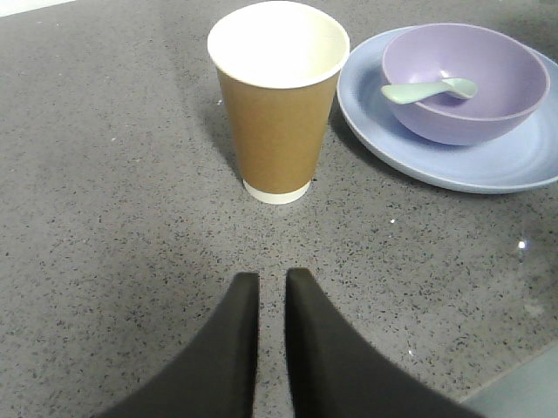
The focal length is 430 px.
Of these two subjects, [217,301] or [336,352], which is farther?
[217,301]

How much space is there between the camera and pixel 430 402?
0.200 feet

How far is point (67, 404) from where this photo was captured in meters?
0.26

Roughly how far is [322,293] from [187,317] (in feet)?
0.69

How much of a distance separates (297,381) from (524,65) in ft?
1.26

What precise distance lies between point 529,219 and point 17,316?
38.2 cm

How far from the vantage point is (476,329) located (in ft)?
0.94

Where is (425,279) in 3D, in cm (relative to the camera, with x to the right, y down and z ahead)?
(11.3, 6.4, 30.9)

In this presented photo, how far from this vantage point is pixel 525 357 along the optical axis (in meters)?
0.28

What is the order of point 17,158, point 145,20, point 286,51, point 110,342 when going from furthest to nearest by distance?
point 145,20 > point 17,158 > point 286,51 > point 110,342

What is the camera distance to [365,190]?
36.0 centimetres

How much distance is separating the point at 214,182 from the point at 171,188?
3.6cm

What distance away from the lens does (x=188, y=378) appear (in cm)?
6.9

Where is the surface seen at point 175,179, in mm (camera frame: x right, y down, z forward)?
(-79, -9, 370)

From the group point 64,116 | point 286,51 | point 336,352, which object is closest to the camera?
point 336,352

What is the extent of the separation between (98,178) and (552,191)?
38.1 centimetres

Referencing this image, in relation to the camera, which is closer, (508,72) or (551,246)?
(551,246)

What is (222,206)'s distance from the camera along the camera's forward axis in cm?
35.2

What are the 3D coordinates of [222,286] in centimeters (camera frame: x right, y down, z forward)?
(-3.2, 6.8, 30.7)

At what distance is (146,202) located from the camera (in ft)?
1.17

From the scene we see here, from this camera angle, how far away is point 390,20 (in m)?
0.54

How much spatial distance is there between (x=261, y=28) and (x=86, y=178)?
0.20 meters
